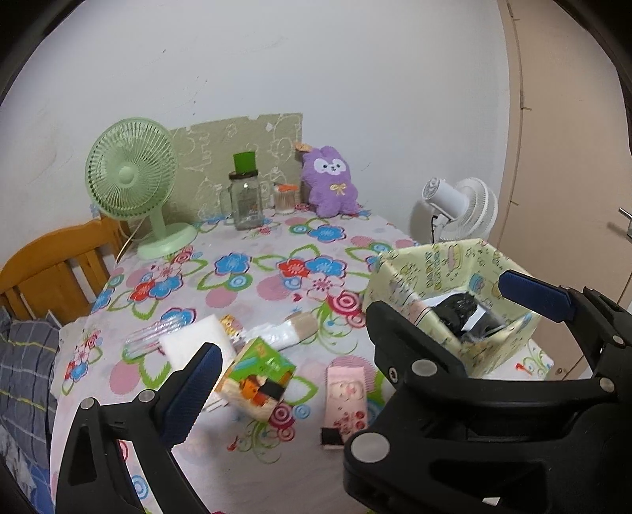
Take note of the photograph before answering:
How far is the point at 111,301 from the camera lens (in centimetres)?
34.2

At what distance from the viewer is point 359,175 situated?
0.740m

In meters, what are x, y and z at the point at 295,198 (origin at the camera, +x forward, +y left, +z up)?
(0.706, 0.069, 0.235)

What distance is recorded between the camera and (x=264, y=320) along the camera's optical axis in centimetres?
31.9

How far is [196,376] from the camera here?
0.272 ft

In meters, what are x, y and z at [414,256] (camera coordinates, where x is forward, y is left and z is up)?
(0.276, -0.116, 0.024)

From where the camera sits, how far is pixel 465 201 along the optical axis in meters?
0.702

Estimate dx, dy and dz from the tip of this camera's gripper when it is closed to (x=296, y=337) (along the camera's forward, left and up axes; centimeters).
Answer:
(14.9, 2.6, -3.7)

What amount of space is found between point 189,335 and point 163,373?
0.083 m

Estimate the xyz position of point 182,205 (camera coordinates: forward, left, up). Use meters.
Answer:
(0.596, 0.390, 0.204)

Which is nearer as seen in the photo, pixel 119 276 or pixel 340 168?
pixel 119 276

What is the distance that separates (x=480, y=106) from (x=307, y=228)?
99.8 centimetres

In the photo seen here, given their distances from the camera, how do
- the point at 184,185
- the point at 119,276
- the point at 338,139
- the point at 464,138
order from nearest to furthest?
1. the point at 119,276
2. the point at 184,185
3. the point at 338,139
4. the point at 464,138

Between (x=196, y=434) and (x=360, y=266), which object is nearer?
(x=196, y=434)

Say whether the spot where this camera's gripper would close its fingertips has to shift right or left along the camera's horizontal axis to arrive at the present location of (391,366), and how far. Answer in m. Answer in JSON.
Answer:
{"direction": "right", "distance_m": 0.026}

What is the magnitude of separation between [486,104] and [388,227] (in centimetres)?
90.5

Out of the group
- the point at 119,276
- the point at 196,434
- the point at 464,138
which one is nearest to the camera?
the point at 196,434

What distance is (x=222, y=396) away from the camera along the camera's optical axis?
0.620 feet

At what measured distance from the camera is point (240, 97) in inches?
19.47

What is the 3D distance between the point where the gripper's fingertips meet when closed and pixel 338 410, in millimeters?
119

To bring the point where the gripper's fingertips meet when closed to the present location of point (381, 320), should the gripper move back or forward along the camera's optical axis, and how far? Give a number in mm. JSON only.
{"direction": "back", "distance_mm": 39}

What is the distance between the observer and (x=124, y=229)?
53.1 cm

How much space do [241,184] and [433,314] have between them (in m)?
0.485

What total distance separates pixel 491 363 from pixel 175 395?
253 mm

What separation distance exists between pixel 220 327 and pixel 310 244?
29.3 cm

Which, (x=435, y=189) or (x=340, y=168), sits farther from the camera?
(x=435, y=189)

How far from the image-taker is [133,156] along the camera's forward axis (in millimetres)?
311
